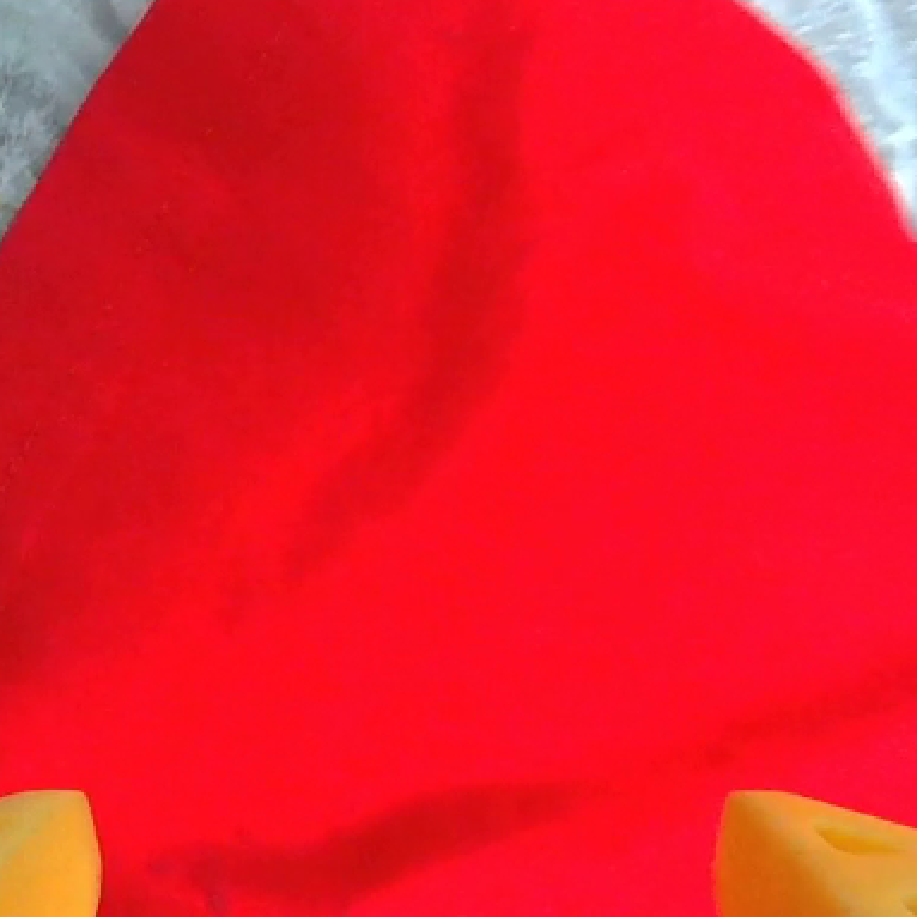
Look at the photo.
[request] How far left/right must the TCP travel to sit in line with the red cloth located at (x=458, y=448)? Answer in inches.
[reply] right: 0.3 inches
[request] Report the depth value at the red cloth.
1. 3.5 inches
2. 8.9 inches
3. 14.3 inches
4. 5.6 inches
[reply] 4.
